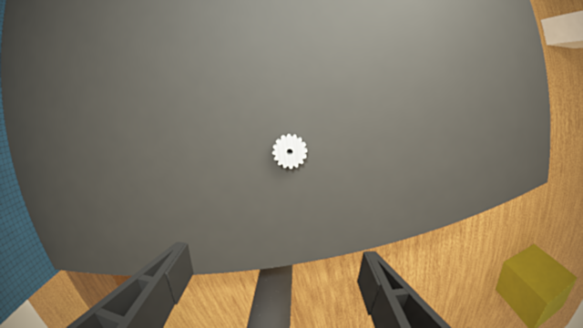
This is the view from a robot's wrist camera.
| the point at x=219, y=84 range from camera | 10.0 inches |
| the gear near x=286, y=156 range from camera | 10.3 inches |
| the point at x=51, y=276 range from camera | 13.3 inches |
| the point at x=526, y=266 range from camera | 39.2 inches |
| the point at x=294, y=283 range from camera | 46.9 inches |
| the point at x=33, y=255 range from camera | 12.0 inches |
